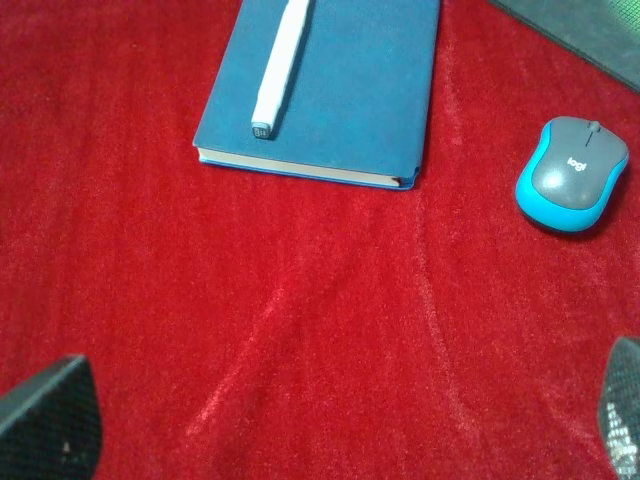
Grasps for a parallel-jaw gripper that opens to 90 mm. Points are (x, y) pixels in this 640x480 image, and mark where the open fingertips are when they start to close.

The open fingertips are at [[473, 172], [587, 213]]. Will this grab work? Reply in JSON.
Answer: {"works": false, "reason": "finger_hits_object"}

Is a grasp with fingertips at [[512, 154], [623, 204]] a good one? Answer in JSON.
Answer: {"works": true}

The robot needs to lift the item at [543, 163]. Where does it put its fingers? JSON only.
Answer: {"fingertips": [[512, 158], [624, 203]]}

